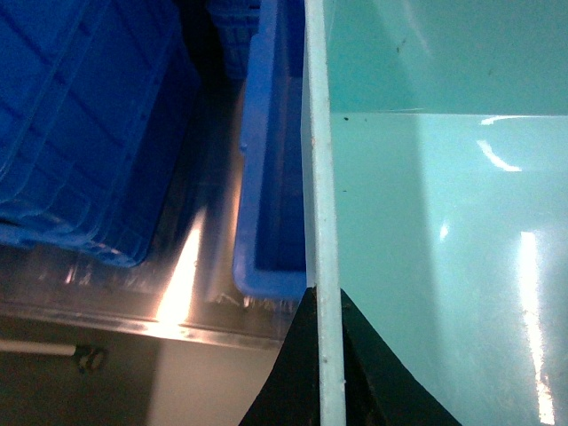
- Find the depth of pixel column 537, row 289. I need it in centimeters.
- about 16.5 cm
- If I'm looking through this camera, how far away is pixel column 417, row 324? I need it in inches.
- about 6.2 in
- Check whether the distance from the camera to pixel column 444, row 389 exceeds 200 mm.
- no
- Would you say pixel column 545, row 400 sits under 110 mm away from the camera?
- no
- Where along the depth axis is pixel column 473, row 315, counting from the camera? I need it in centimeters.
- about 16.0 cm
